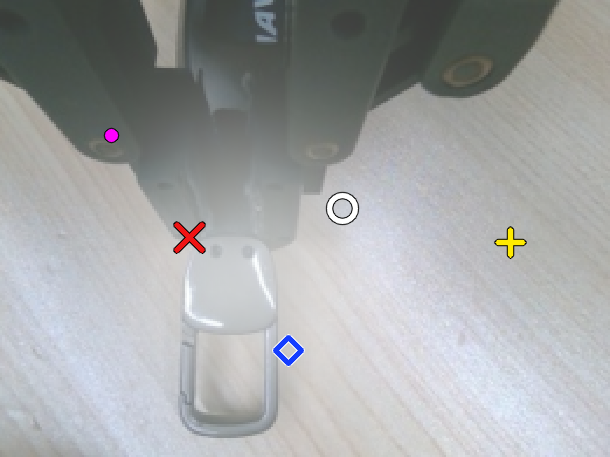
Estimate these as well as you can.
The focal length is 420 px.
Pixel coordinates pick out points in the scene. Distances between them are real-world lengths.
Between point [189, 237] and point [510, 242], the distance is 80 millimetres.
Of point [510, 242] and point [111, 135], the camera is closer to point [111, 135].
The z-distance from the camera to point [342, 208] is 110 millimetres.
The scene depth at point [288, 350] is 100 millimetres.
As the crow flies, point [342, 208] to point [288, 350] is 39 millimetres.
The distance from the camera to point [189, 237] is 92 millimetres.
